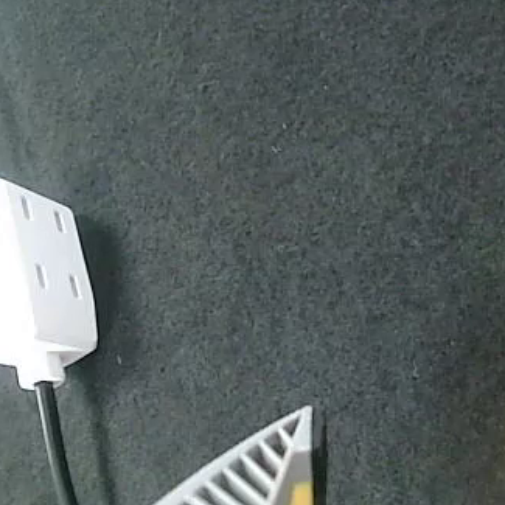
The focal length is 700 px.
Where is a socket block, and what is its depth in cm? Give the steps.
Location: (22, 277)
Edge pixels: (1, 179), (46, 382)
Size in pixels = √((46 - 1)² + (382 - 179)²) = 208 px
Real size ≈ 5.7 cm
Distance = focal length × real size / size in pixels = 700 × 5.7 / 208 = 19.2 cm
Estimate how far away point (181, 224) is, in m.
0.20
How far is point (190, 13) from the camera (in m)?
0.22
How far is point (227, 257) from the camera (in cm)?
19.4
